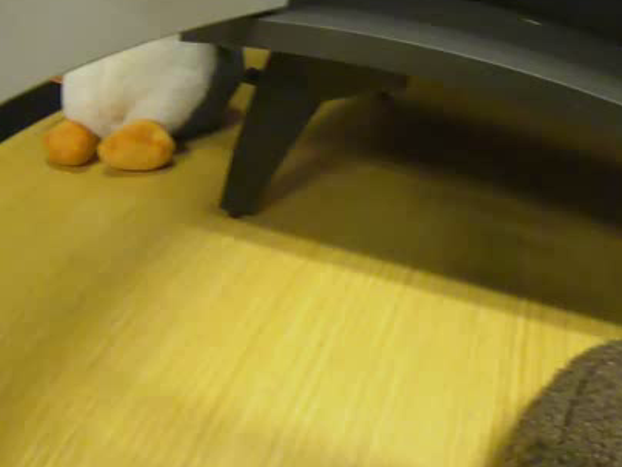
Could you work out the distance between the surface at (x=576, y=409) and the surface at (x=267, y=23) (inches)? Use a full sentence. A string stretched from the surface at (x=576, y=409) to the surface at (x=267, y=23) would measure 7.8 in.
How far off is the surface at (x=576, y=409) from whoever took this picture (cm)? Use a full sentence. The camera sees the surface at (x=576, y=409) at a depth of 12.5 cm.
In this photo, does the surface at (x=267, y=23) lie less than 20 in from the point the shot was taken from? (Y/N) Y.
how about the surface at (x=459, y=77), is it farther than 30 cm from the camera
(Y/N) N.
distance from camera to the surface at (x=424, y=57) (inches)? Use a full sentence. The range from the camera to the surface at (x=424, y=57) is 6.6 in.
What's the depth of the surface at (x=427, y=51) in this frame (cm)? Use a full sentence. The surface at (x=427, y=51) is at a depth of 16.6 cm.
